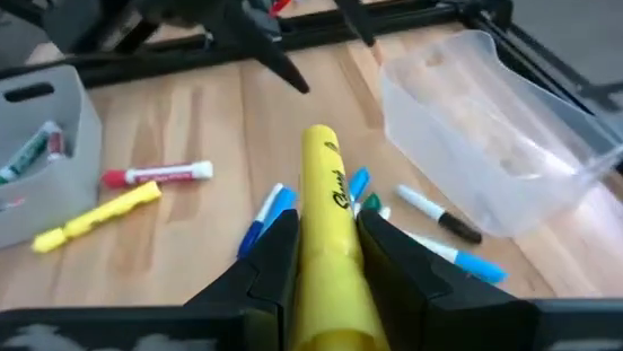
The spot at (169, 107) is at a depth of 0.49 metres.
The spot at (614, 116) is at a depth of 0.32 metres.
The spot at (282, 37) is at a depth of 0.55 metres.
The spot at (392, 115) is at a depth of 0.38 metres.
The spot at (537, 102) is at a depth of 0.42 metres.
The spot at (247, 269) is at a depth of 0.07 metres.
